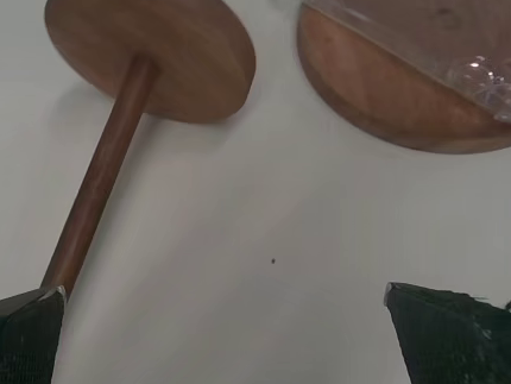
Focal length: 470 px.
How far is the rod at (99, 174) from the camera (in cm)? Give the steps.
Real size ≈ 1.2 cm
Opposite edges: (87, 169), (116, 181)
Size in pixels = √((116 − 87)² + (181 − 169)²) = 31 px
Distance from the camera = focal length × real size / size in pixels = 470 × 1.2 / 31 = 18.2 cm
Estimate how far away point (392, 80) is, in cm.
22.0
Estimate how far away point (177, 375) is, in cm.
19.0
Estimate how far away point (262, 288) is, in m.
0.199
